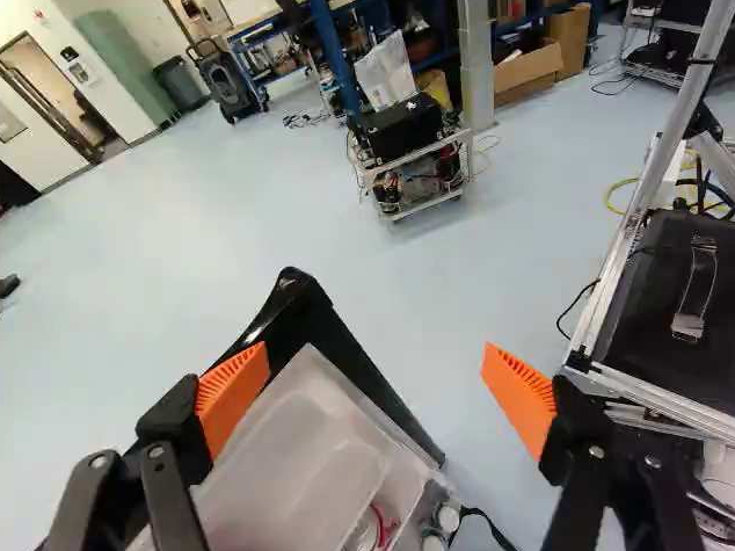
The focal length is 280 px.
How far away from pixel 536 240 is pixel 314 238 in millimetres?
1159

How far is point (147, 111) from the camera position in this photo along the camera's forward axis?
5.15 metres

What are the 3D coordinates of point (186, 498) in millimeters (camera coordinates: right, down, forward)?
(-58, 71, 85)

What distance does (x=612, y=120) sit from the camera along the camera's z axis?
1.51m

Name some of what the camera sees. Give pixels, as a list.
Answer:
- red-marked can [366, 530]

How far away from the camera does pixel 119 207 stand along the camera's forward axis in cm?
342.9

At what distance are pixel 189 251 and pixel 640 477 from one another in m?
2.48

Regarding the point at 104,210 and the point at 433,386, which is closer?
the point at 433,386

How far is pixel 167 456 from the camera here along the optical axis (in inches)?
3.84

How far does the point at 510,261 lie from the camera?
1.11 metres

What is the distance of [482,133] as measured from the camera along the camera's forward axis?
6.063 ft

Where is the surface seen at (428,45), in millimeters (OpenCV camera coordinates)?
(408, -1524, 1872)

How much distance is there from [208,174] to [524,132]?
3084 millimetres

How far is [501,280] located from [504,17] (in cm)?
195.0

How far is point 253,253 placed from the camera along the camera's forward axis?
180.2 cm

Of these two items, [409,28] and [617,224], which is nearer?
[617,224]

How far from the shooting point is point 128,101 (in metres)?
4.95

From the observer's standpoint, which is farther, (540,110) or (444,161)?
(540,110)
